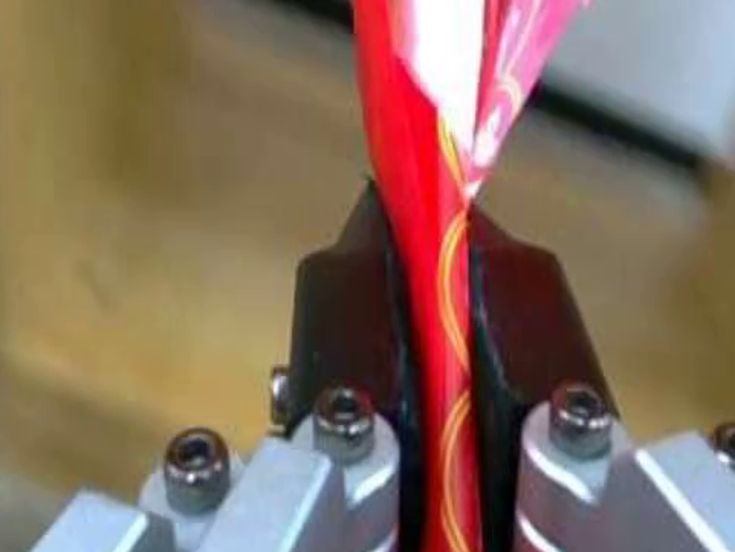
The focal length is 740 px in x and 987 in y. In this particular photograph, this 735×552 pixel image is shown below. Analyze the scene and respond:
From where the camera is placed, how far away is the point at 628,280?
66.8 centimetres

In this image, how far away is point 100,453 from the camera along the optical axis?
471mm

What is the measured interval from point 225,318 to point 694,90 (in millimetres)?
743

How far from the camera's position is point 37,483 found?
497mm

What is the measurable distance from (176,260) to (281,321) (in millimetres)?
82

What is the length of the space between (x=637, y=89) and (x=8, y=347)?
0.827 meters

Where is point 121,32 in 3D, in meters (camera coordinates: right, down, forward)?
(-0.167, -0.123, 0.489)

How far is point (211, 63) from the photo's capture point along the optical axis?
676 millimetres

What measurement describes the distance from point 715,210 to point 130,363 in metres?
0.558

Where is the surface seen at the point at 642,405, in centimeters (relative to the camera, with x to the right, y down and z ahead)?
(20.9, 7.4, 57.3)

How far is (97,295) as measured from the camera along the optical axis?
0.478m

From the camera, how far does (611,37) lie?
0.961m

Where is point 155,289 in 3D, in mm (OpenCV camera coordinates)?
(-145, 7, 497)

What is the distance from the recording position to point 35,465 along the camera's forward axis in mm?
488

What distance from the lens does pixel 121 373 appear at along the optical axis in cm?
45.0

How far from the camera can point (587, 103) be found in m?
1.008
